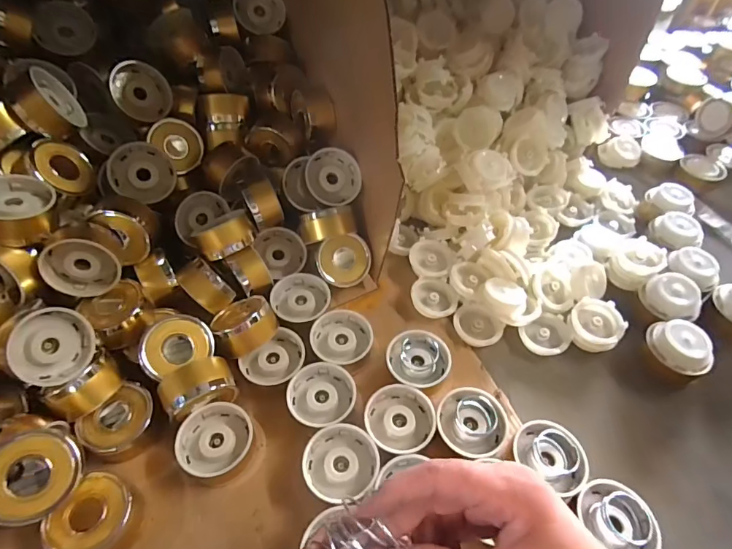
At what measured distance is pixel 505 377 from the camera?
50.0 centimetres

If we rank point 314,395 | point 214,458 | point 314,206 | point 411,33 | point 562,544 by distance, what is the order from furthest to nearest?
point 411,33, point 314,206, point 314,395, point 214,458, point 562,544

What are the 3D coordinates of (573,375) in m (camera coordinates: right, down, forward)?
(0.237, 0.115, 0.502)

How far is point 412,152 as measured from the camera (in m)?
0.569

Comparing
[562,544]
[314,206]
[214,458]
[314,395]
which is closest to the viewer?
[562,544]

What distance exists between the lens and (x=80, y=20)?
1.814ft

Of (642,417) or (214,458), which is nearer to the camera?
(214,458)

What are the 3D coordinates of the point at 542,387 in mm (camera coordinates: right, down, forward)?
(198, 126, 494)

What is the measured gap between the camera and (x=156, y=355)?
41.5cm

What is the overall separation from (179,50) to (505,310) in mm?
500

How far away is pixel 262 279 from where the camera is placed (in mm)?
501

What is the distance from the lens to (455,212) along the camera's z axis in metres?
0.564

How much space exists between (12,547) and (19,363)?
15.5 centimetres

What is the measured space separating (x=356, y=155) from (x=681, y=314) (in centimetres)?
41.5

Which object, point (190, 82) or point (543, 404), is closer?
point (543, 404)

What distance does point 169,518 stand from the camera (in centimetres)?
38.8

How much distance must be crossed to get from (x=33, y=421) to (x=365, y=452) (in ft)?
0.982

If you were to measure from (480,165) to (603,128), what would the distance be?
0.769ft

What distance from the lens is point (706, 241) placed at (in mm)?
607

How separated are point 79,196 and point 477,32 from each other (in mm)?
578

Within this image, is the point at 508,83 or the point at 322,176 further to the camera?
the point at 508,83

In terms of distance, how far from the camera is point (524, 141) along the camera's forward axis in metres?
0.602

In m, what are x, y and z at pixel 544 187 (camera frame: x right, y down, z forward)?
(0.263, -0.127, 0.648)
